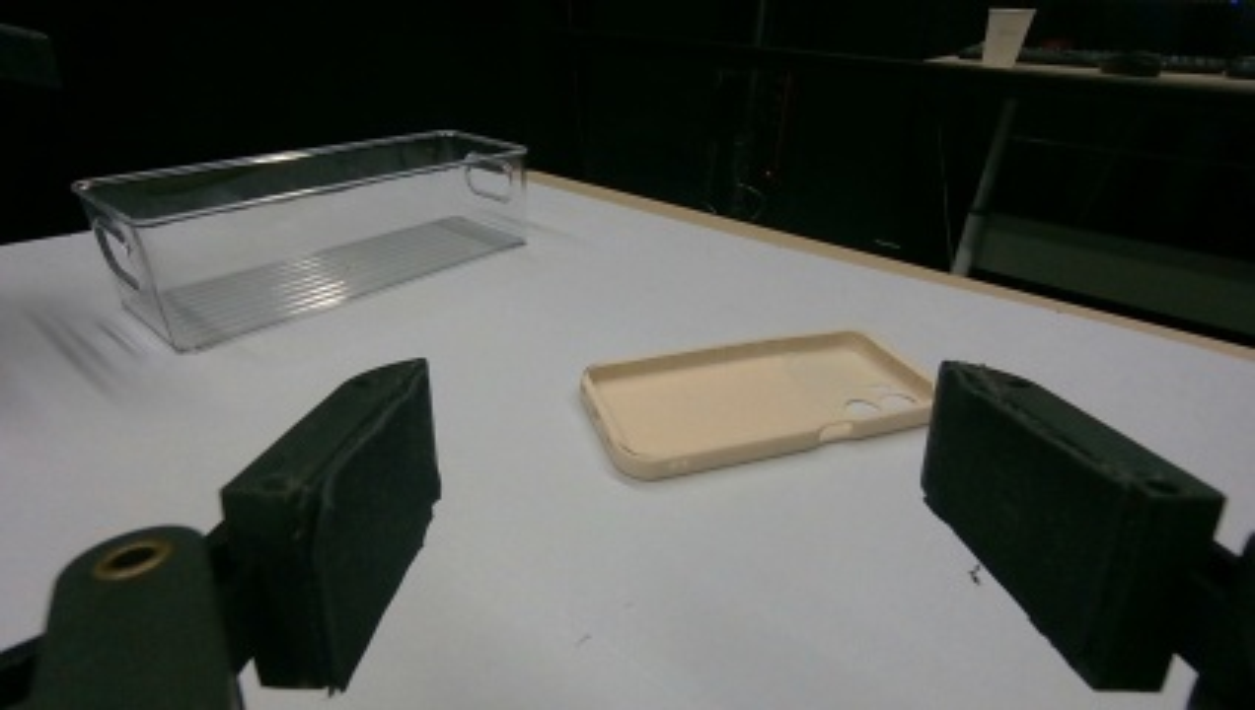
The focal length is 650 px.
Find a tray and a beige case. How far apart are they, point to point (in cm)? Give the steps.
Tray: at (250, 241), depth ≈ 34.8 cm
Beige case: at (694, 409), depth ≈ 31.0 cm
Difference across the image ≈ 25.3 cm
Depth difference = 34.8 − 31.0 = 3.8 cm
Straight-line distance = √(difference across the image² + depth difference²) = √(25.3² + 3.8²) = 25.6 cm
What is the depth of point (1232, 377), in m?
0.35
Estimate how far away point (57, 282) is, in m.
0.41
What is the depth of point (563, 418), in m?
0.30
